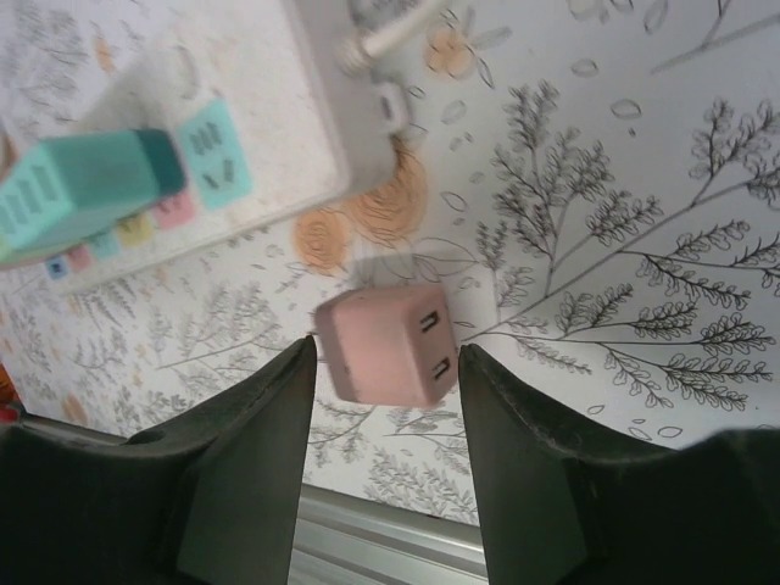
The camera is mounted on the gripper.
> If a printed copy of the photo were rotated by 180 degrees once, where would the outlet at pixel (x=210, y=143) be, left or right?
right
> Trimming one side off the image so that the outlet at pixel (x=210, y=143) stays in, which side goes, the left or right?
right
